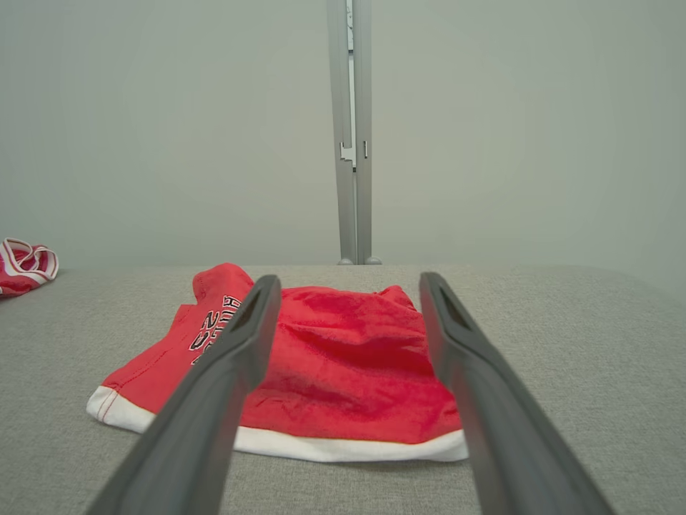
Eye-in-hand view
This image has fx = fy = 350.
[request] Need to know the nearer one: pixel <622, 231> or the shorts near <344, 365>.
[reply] The shorts near <344, 365>
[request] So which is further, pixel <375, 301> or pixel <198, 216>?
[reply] Pixel <198, 216>
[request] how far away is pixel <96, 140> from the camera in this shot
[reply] 74.2 centimeters
